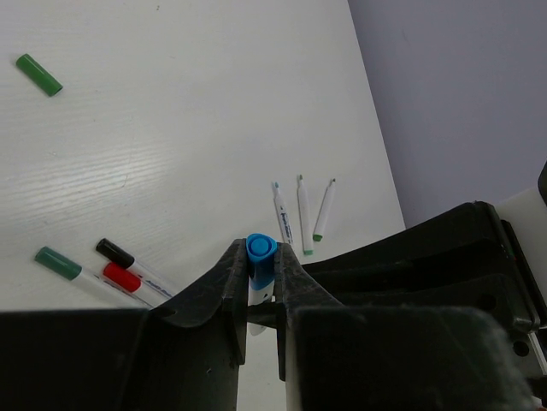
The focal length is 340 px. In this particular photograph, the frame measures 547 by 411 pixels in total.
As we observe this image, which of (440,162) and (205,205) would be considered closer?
(205,205)

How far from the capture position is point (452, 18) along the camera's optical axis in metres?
0.597

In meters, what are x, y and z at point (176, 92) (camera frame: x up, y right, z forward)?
(0.121, -0.102, 0.343)

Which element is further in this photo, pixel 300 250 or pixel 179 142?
pixel 300 250

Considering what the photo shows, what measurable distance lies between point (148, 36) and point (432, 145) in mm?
575

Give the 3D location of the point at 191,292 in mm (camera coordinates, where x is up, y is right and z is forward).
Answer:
(-22, -22, 88)

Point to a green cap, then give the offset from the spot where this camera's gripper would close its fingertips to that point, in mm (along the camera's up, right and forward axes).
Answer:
(38, 74), offset (117, -171, 98)

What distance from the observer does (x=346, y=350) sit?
1.23 inches

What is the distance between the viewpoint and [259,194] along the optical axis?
1.358 feet

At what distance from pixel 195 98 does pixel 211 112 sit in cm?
2.3

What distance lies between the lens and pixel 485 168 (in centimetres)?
64.1

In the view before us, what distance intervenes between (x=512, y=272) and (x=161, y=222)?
27.2cm

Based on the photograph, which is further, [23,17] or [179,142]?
[179,142]

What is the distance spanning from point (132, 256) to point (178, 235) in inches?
1.92

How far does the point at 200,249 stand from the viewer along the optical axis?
343 millimetres

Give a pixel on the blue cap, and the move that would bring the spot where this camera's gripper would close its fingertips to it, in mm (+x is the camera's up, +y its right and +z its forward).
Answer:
(261, 250), offset (1, 0, -24)

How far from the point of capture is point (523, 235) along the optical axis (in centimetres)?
15.3

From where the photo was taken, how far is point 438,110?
65.8 centimetres

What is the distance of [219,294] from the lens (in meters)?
0.086
